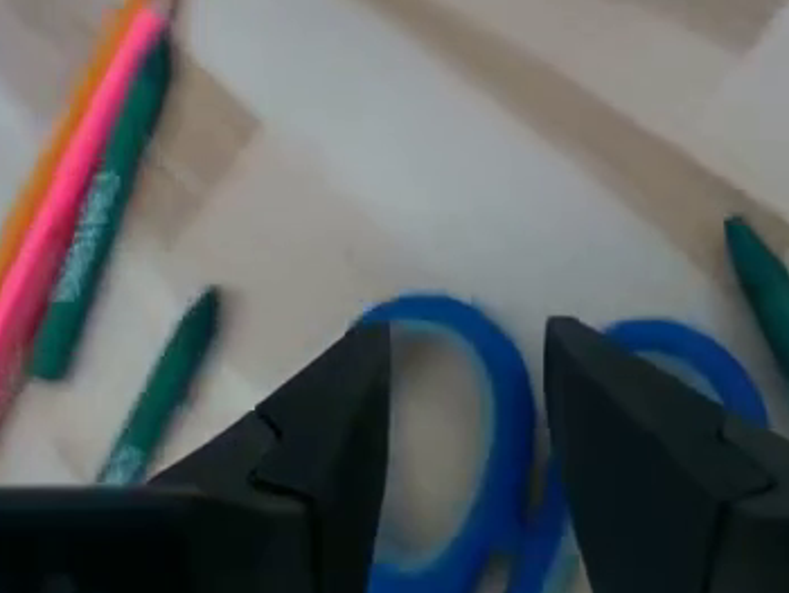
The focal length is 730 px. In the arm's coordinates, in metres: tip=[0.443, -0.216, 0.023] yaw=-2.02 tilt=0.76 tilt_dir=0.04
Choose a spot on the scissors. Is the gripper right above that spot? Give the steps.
Scissors: at (422, 589)
Spot straight below the gripper: (499, 365)
Offset right in the image ~ -0.015 m
Offset up in the image ~ -0.035 m
Image right, in the arm's axes = (cos(yaw), sin(yaw)) = (cos(-2.02), sin(-2.02)) = (-0.434, -0.901)
Image up, in the arm's axes = (-sin(yaw), cos(yaw)) = (0.901, -0.434)
Move = offset right * image right + offset up * image up = -0.015 * (-0.434, -0.901) + (-0.035) * (0.901, -0.434) = (-0.025, 0.029) m
Target = tip + move = (0.443, -0.216) + (-0.025, 0.029) = (0.418, -0.187) m
Length of the move = sqrt((-0.025)**2 + 0.029**2) = 0.038 m
Lined up (within 0.02 m)? 0.038 >= 0.02, so no
